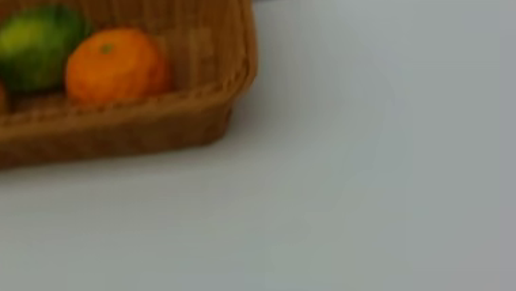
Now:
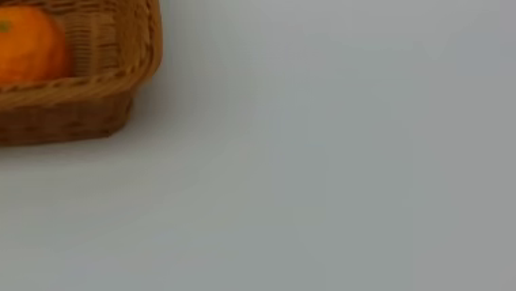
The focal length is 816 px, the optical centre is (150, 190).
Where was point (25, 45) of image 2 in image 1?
[127, 64]
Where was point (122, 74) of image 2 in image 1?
[220, 87]
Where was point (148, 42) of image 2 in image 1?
[243, 56]
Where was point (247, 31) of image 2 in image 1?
[343, 40]
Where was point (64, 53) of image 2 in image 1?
[164, 70]
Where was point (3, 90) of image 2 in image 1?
[107, 107]
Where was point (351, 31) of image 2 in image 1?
[449, 34]
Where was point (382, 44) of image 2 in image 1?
[482, 45]
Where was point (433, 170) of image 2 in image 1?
out of view
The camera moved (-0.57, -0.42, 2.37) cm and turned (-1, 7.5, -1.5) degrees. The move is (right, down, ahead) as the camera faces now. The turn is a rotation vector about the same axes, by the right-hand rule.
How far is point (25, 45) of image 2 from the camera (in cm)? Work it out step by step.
Same point in image 1: (127, 64)
Lens distortion: small
With the camera's turn undone = (127, 64) rotated by (1, -7.5, 1.5) degrees = (22, 46)
Parallax in x = 22 − 25 = -3 px, too small to triangulate
Depth ≈ 52.8 cm
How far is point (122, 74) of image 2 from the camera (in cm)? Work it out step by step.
Same point in image 1: (220, 87)
Lens distortion: small
With the camera's turn undone = (220, 87) rotated by (1, -7.5, 1.5) degrees = (116, 73)
Parallax in x = 116 − 122 = -6 px, too small to triangulate
Depth ≈ 50.0 cm
